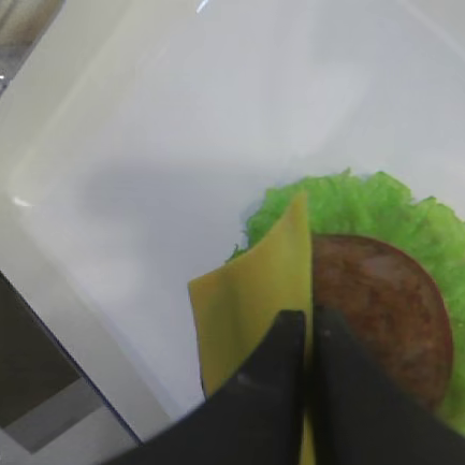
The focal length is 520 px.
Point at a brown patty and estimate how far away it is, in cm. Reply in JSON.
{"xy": [389, 301], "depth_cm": 17.8}
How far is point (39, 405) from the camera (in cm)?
63.2
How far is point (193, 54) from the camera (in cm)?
25.1
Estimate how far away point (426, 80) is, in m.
0.219
